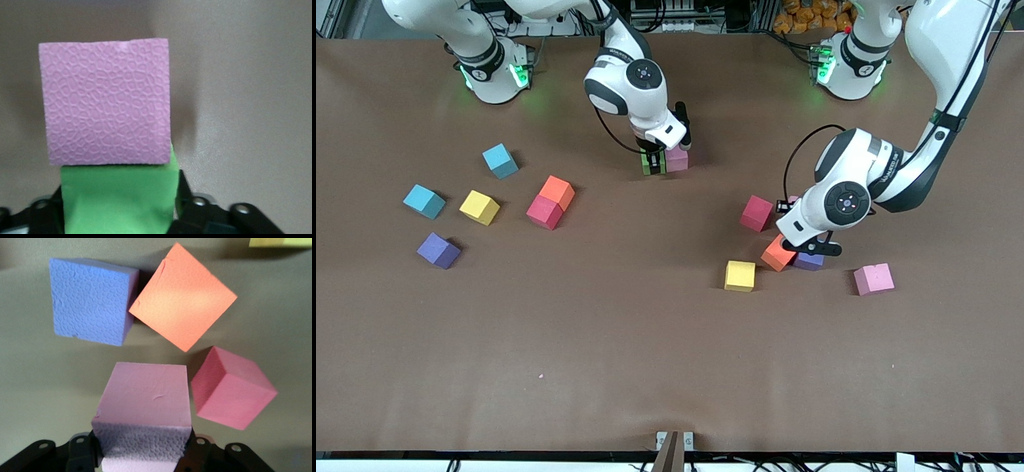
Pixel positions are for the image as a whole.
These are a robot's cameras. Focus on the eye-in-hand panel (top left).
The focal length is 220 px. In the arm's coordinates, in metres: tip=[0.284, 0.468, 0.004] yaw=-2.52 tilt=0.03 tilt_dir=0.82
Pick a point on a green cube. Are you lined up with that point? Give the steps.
Green cube: pixel (120, 194)
Spot straight below the gripper: (126, 177)
Offset right in the image ≈ 0.002 m
Offset up in the image ≈ 0.018 m (as if seen from straight overhead; perspective puts the point's pixel below the landing spot)
Image right, in the arm's axes = (cos(yaw), sin(yaw)) = (cos(-2.52), sin(-2.52)) = (-0.813, -0.582)
Image up, in the arm's axes = (-sin(yaw), cos(yaw)) = (0.582, -0.813)
Move = offset right × image right + offset up × image up = 0.002 × (-0.813, -0.582) + 0.018 × (0.582, -0.813) = (0.009, -0.016) m
Target = tip + move = (0.284, 0.468) + (0.009, -0.016) = (0.293, 0.452) m
Distance to move = √(0.009² + (-0.016)²) = 0.018 m
Lined up (within 0.02 m)? 0.018 < 0.02, so yes
